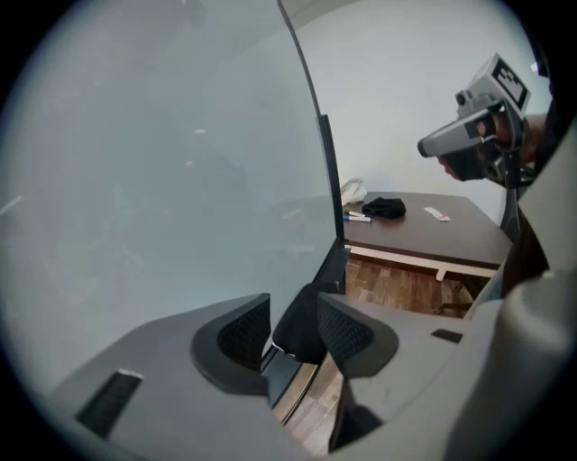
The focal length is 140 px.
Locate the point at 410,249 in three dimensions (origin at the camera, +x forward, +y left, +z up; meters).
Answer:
(0.358, -0.386, -0.070)

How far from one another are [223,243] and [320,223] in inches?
8.06

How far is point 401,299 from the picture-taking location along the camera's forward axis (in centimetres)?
84.0

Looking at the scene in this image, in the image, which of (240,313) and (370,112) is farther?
(370,112)

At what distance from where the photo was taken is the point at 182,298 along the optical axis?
0.07 meters

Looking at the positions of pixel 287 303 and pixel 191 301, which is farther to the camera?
pixel 287 303

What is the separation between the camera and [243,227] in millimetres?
122

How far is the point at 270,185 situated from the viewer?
0.15 meters

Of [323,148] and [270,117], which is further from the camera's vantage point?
[323,148]

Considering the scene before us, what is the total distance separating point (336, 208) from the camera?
350 mm

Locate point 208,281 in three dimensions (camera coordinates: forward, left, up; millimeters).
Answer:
(93, 66, -42)

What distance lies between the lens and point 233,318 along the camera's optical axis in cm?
6.7

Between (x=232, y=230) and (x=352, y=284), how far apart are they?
1.29 m

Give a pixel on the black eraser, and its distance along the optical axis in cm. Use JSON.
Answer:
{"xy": [297, 324], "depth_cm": 16.0}

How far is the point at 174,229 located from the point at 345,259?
0.31 metres

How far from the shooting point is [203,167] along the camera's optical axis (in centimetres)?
8.6

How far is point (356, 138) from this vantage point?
936 mm

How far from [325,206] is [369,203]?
1.775 ft
